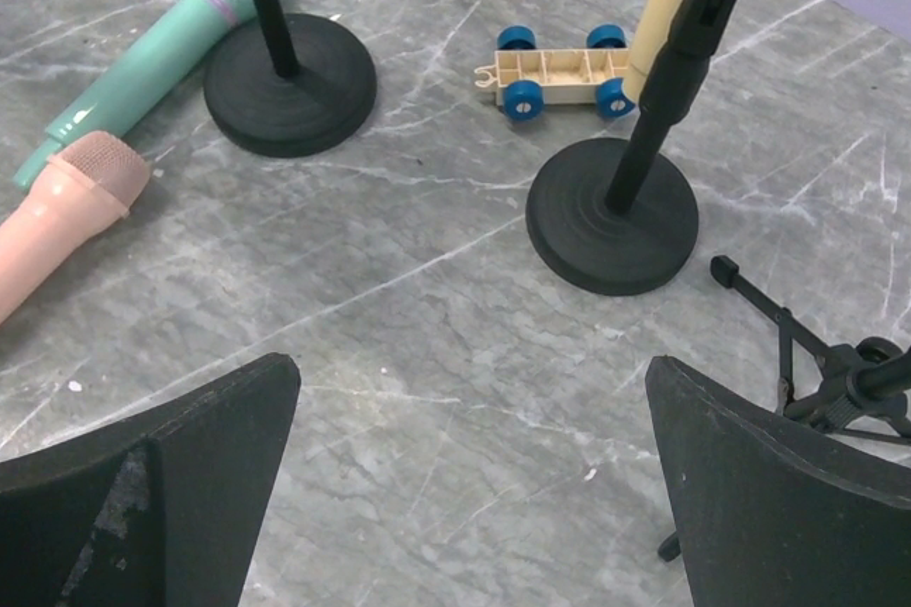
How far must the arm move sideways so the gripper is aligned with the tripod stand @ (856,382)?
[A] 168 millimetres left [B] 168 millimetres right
B

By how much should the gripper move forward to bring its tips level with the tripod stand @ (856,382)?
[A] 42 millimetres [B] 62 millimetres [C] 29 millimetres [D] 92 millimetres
B

